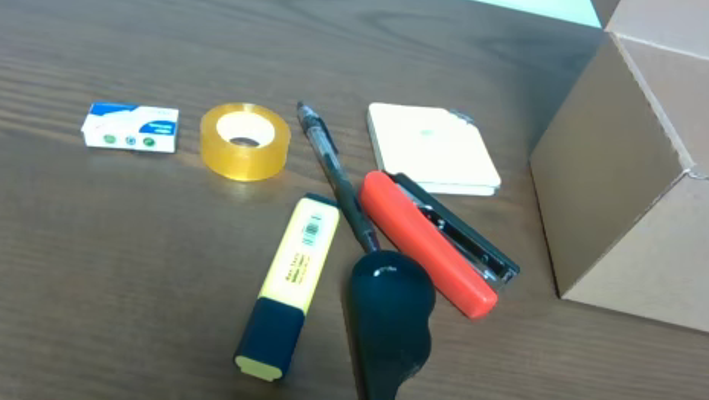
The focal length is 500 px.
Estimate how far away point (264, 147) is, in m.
0.293
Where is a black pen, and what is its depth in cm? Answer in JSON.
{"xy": [319, 135], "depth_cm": 32.9}
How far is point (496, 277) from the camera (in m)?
0.281
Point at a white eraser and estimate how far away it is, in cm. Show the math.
Pixel: (122, 125)
Opposite edges: (85, 123), (176, 130)
Span in the image = sqrt((176 - 85)^2 + (130 - 123)^2) = 91 px
Real span ≈ 5.3 cm
Distance = focal length * real span / span in the image = 500 * 5.3 / 91 = 29.1 cm
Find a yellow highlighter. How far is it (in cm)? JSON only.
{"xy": [264, 354], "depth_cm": 21.6}
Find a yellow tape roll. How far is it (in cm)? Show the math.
Pixel: (244, 130)
Opposite edges: (202, 142), (288, 142)
Span in the image = 288 - 202 = 86 px
Real span ≈ 5.3 cm
Distance = focal length * real span / span in the image = 500 * 5.3 / 86 = 30.8 cm
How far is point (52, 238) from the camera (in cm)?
25.2
